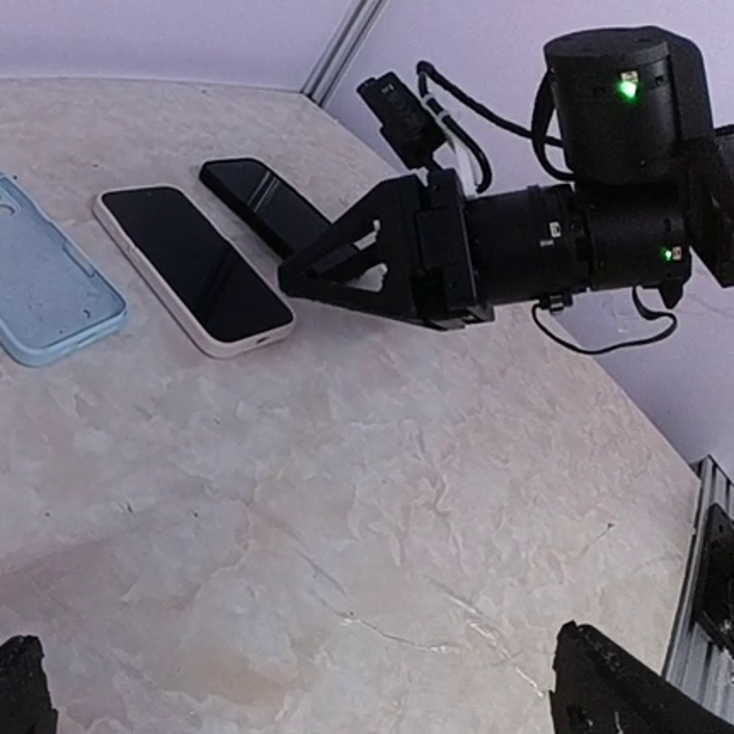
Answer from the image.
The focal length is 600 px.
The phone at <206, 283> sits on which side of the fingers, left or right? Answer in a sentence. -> The phone at <206, 283> is positioned to the gripper's left.
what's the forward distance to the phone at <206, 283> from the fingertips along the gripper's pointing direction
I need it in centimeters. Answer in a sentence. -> Projected onto the approach axis, the distance from the fingertips to the phone at <206, 283> comes to 29.2 cm.
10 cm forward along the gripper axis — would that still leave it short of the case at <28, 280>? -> Yes
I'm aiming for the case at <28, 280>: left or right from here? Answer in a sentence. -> The side of the gripper that the case at <28, 280> is on is the left.
